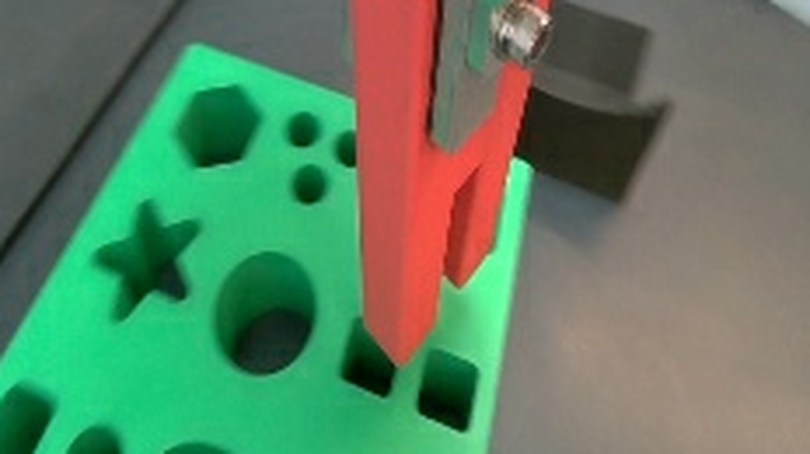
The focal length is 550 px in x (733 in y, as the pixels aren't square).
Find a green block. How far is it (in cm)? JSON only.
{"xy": [200, 326], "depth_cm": 27.3}
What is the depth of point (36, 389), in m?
0.257
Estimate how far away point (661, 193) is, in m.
0.382
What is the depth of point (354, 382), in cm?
31.1
